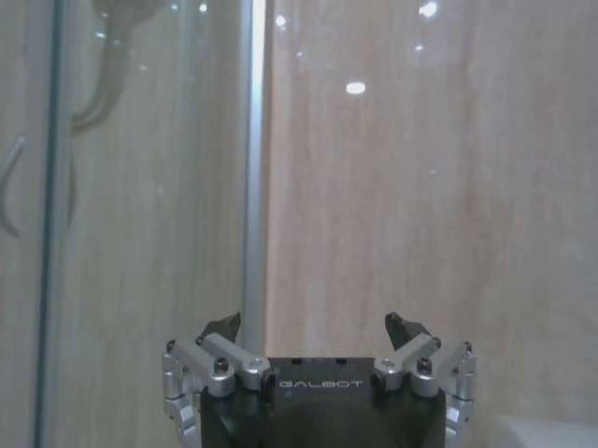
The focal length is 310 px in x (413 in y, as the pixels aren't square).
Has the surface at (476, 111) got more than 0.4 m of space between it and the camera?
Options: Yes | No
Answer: Yes
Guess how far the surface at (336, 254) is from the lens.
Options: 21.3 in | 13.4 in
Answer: 21.3 in
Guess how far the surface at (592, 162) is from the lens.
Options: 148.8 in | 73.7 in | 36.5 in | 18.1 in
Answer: 18.1 in
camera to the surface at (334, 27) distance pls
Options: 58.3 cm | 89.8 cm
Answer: 58.3 cm
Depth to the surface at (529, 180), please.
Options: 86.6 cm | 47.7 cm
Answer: 47.7 cm
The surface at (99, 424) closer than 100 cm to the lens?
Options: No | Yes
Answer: Yes
